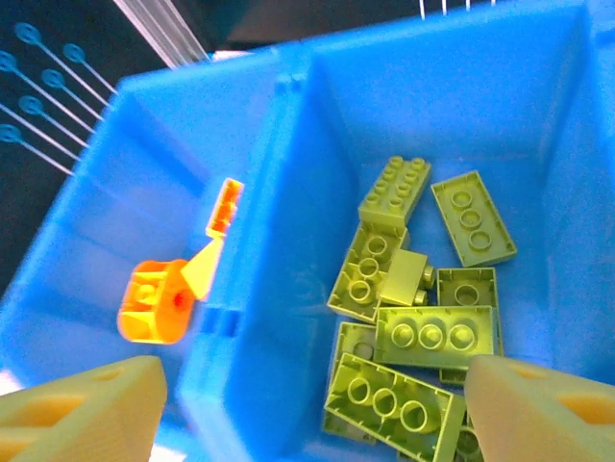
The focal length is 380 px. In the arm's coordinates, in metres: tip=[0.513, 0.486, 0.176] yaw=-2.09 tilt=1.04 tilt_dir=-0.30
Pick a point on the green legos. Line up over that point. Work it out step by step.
Green legos: pixel (423, 327)
Going straight down, the gripper lands at: (392, 416)
Offset right in the picture: about 0.020 m
Offset up in the picture: about 0.043 m
Picture right, in the arm's axes = (cos(yaw), sin(yaw)) = (cos(-2.09), sin(-2.09)) = (-0.496, -0.868)
Picture up, in the arm's axes = (-sin(yaw), cos(yaw)) = (0.868, -0.496)
Move = offset right * picture right + offset up * picture up = 0.020 * (-0.496, -0.868) + 0.043 * (0.868, -0.496) = (0.027, -0.039) m
Goal = tip + move = (0.513, 0.486) + (0.027, -0.039) = (0.540, 0.447) m
Distance to move = sqrt(0.027^2 + (-0.039)^2) = 0.047 m
Lined up to begin with (within 0.02 m)? 0.047 >= 0.02, so no
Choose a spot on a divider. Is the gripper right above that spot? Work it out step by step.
Divider: pixel (279, 260)
Going straight down, the gripper lands at: (392, 416)
Offset right in the picture: about -0.039 m
Offset up in the picture: about 0.066 m
Picture right, in the arm's axes = (cos(yaw), sin(yaw)) = (cos(-2.09), sin(-2.09)) = (-0.496, -0.868)
Picture up, in the arm's axes = (-sin(yaw), cos(yaw)) = (0.868, -0.496)
Move = offset right * picture right + offset up * picture up = -0.039 * (-0.496, -0.868) + 0.066 * (0.868, -0.496) = (0.077, 0.001) m
Goal = tip + move = (0.513, 0.486) + (0.077, 0.001) = (0.590, 0.487) m
Distance to move = sqrt(0.077^2 + 0.001^2) = 0.077 m
Lined up (within 0.02 m)? 0.077 >= 0.02, so no
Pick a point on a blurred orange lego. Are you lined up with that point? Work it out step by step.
Blurred orange lego: pixel (154, 300)
Going straight down, the gripper lands at: (392, 416)
Offset right in the picture: about -0.160 m
Offset up in the picture: about 0.080 m
Picture right, in the arm's axes = (cos(yaw), sin(yaw)) = (cos(-2.09), sin(-2.09)) = (-0.496, -0.868)
Picture up, in the arm's axes = (-sin(yaw), cos(yaw)) = (0.868, -0.496)
Move = offset right * picture right + offset up * picture up = -0.160 * (-0.496, -0.868) + 0.080 * (0.868, -0.496) = (0.149, 0.099) m
Goal = tip + move = (0.513, 0.486) + (0.149, 0.099) = (0.662, 0.585) m
Distance to move = sqrt(0.149^2 + 0.099^2) = 0.179 m
Lined up (within 0.02 m)? 0.179 >= 0.02, so no
